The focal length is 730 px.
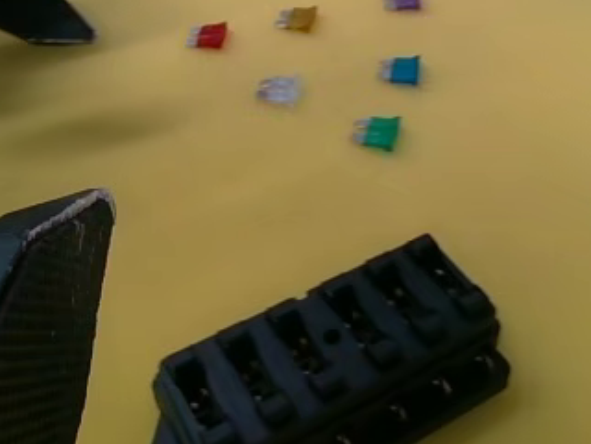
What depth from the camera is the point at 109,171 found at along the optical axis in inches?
11.36

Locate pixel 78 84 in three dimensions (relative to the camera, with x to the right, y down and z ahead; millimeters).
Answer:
(-100, -63, 330)

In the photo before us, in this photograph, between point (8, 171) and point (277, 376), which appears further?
point (8, 171)

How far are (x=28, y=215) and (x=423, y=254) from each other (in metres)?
0.147

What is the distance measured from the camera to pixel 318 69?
33.0 centimetres

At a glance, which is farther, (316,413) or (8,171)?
(8,171)

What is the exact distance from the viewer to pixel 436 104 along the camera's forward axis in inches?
12.16

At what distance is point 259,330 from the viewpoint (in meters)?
0.203

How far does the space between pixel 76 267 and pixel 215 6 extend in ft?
1.006

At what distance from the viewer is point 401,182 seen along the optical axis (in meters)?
0.278

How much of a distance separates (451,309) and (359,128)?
0.116 m

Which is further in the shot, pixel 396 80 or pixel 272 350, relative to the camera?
pixel 396 80

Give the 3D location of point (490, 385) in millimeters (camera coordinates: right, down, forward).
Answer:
(55, 45, 209)

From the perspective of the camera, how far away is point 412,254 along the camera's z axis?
21.6cm

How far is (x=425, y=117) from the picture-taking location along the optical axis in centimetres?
30.3

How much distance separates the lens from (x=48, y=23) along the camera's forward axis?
0.346 meters

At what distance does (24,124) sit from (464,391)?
0.213 m

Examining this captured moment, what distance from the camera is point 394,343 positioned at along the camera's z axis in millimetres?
194

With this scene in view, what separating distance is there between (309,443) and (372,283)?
0.155ft

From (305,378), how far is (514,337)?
0.249 feet

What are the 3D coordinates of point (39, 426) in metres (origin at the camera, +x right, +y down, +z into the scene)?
(-0.026, 0.021, 0.077)
